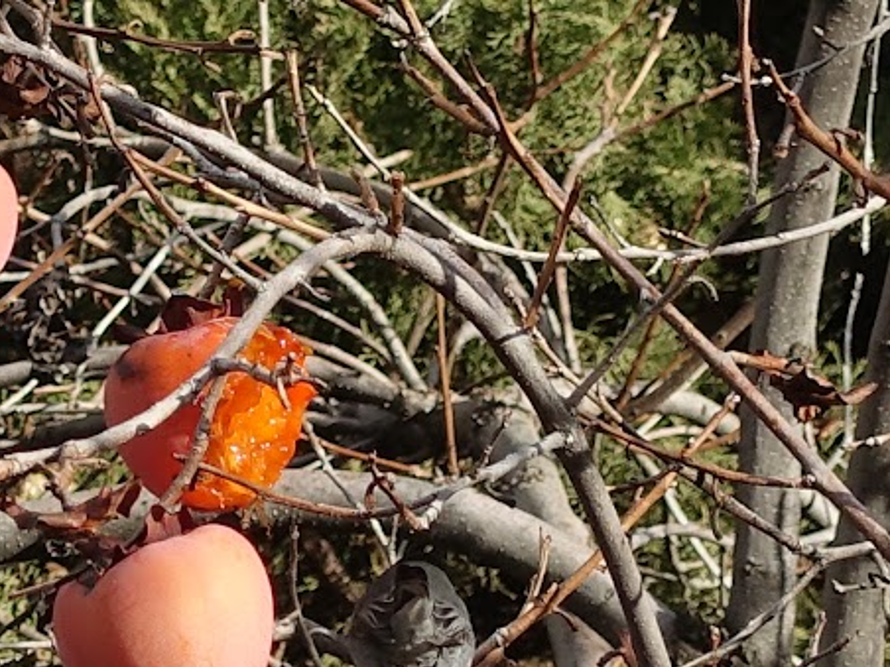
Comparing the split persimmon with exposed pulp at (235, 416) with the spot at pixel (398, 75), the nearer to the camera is the split persimmon with exposed pulp at (235, 416).
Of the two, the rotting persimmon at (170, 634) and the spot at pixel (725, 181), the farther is the spot at pixel (725, 181).
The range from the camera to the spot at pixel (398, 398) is 1.59 metres.
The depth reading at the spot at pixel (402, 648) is 1.10 metres.
